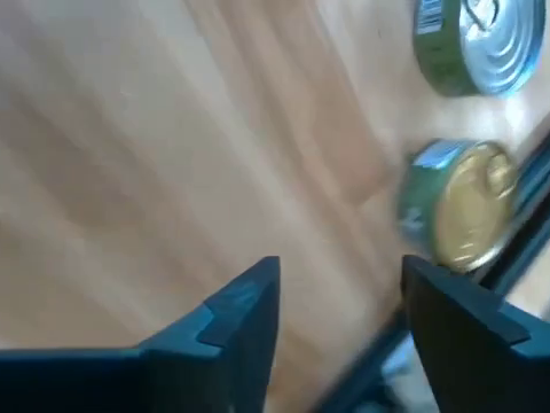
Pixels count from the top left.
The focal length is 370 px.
**Question:** Tell me the distance between pixel (225, 126) and pixel (69, 139).
A: 0.06 metres
B: 0.16 metres
C: 0.10 metres
**Answer:** A

**Question:** What is the distance between pixel (36, 322) and pixel (355, 22), measured point to point?
A: 0.21 metres
B: 0.29 metres
**Answer:** A

**Question:** In terms of depth, which comes first from the camera: pixel (257, 100) or pixel (328, 275)?
A: pixel (328, 275)
B: pixel (257, 100)
**Answer:** B

**Question:** Say how far pixel (413, 240) is from pixel (257, 100).
A: 0.05 metres
B: 0.26 metres
C: 0.08 metres
D: 0.15 metres
**Answer:** D

**Question:** How far back from the lens is pixel (69, 139)?
A: 0.24 metres
B: 0.39 metres
C: 0.15 metres
D: 0.09 metres
**Answer:** C

